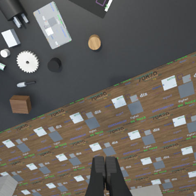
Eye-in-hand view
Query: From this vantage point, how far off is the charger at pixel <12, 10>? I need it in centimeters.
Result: 29.6 cm.
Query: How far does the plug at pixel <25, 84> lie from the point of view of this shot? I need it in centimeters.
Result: 40.5 cm.
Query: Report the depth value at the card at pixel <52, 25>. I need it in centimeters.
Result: 34.2 cm.
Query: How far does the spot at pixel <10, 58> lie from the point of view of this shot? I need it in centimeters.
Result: 37.8 cm.
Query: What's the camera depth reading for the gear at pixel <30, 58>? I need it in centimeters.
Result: 37.0 cm.
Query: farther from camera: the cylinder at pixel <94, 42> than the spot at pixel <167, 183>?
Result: No.
